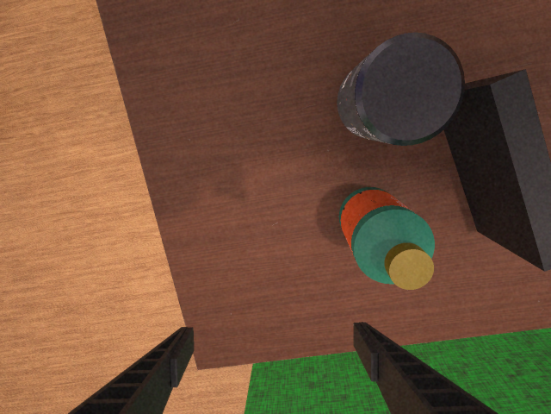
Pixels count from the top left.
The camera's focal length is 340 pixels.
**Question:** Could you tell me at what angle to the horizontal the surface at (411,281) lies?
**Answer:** Approximately 0 degrees

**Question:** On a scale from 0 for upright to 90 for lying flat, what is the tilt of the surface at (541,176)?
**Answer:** Approximately 90 degrees

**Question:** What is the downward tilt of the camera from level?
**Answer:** Approximately 76 degrees

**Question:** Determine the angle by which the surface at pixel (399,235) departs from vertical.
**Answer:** Approximately 35 degrees

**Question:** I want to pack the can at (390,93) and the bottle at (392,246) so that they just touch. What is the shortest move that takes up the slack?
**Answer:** Approximately 5.0 cm

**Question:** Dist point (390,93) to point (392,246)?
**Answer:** Approximately 10.7 cm

